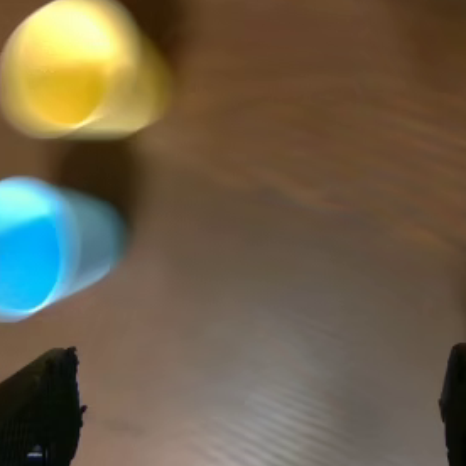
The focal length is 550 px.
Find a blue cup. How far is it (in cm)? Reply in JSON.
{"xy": [36, 247], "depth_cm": 36.5}
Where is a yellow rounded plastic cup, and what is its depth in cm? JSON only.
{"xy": [81, 68], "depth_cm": 36.6}
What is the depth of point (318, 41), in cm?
36.5
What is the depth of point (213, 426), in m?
0.363
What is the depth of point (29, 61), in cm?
33.1
